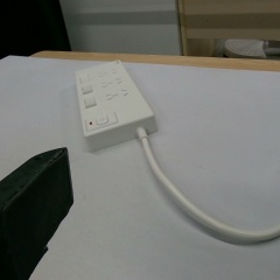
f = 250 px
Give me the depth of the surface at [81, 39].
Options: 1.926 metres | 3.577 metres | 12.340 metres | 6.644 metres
1.926 metres

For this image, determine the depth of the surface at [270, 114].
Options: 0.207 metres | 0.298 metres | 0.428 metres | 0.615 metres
0.298 metres

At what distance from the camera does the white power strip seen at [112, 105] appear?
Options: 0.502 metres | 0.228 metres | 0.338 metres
0.338 metres

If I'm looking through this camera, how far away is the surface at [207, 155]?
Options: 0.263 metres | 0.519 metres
0.263 metres

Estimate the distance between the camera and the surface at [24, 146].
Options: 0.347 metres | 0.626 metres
0.347 metres

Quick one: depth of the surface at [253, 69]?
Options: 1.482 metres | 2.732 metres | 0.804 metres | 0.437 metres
0.437 metres

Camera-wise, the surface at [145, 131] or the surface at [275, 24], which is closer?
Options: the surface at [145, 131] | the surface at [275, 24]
the surface at [145, 131]

